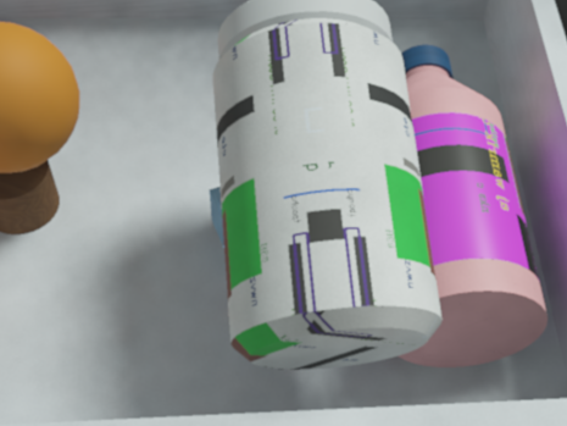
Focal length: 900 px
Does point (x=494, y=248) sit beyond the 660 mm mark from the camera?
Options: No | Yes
No
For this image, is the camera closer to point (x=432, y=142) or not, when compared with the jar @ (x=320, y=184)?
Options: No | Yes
No
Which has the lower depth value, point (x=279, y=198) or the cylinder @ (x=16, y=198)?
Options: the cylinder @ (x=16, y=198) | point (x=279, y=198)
point (x=279, y=198)
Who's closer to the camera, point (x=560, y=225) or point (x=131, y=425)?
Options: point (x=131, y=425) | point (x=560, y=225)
point (x=131, y=425)
